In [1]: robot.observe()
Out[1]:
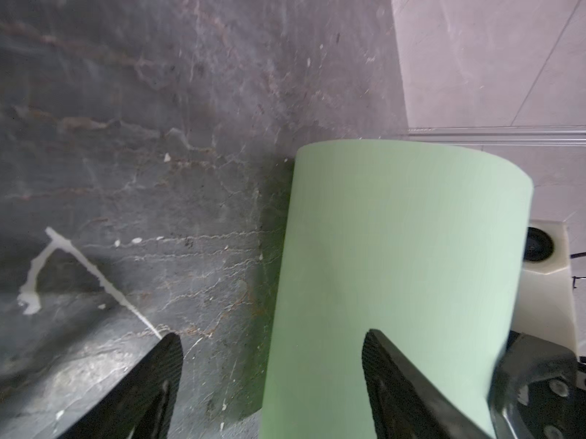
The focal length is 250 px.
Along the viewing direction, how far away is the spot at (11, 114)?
~5.9 centimeters.
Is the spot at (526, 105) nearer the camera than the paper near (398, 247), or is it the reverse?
The paper near (398, 247).
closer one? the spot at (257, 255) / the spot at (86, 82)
The spot at (86, 82).
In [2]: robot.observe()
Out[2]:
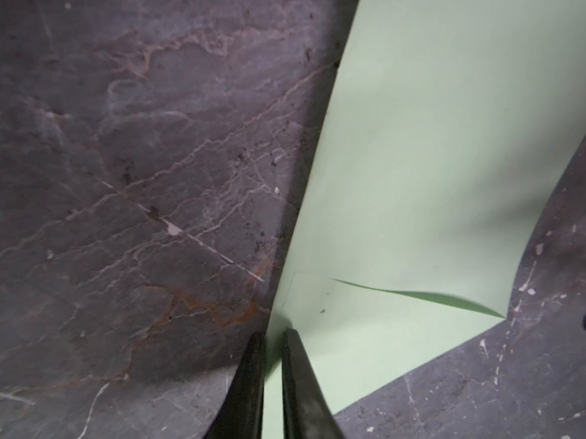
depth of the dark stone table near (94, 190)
~6.9 centimeters.
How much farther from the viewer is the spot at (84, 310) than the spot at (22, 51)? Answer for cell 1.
~2.4 centimeters.
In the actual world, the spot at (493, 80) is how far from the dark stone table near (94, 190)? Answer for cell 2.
~13.2 centimeters.
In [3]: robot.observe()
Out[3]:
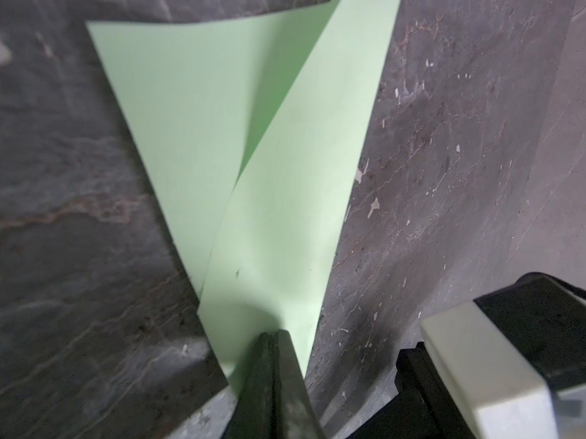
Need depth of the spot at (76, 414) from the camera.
~5.8 centimeters.
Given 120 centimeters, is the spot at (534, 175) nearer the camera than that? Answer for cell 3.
Yes.
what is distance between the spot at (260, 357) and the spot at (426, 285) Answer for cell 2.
~7.1 centimeters.
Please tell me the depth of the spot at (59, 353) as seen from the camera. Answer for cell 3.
~5.3 centimeters.
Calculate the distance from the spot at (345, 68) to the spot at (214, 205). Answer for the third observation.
~6.1 centimeters.
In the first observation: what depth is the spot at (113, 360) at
~9.5 centimeters.
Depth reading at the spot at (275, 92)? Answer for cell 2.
~7.5 centimeters.
